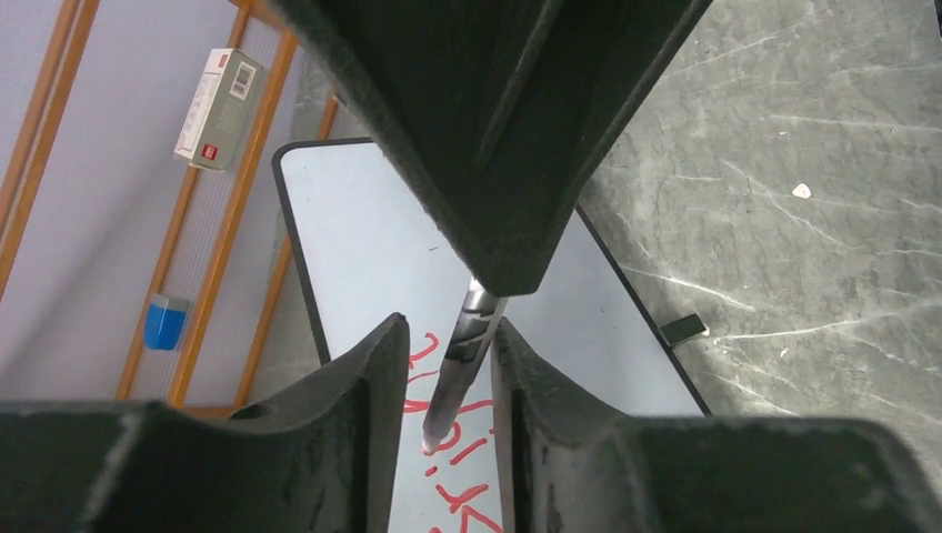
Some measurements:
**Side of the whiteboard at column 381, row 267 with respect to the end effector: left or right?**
left

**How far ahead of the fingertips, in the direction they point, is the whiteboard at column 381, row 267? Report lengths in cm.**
~10.4 cm

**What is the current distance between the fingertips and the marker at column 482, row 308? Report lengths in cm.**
~3.8 cm

